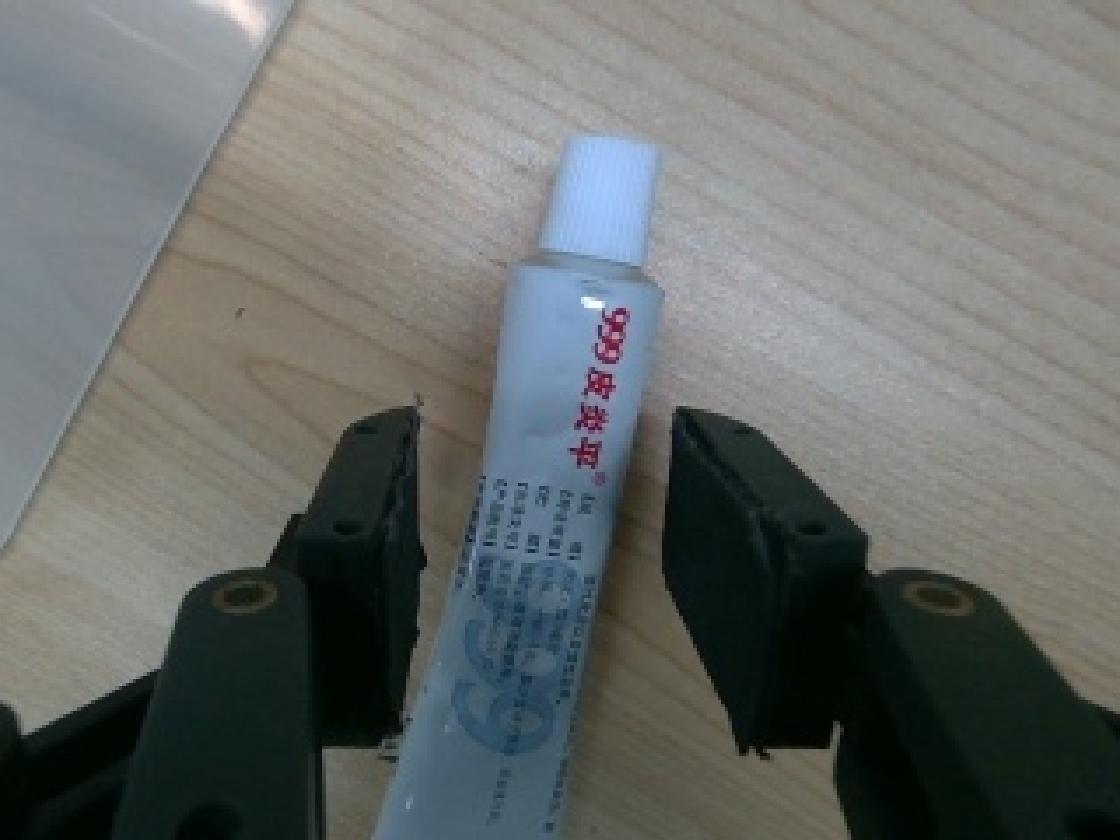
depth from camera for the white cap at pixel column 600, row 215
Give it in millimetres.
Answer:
107 mm
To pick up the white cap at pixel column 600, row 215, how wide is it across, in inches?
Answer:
0.5 in
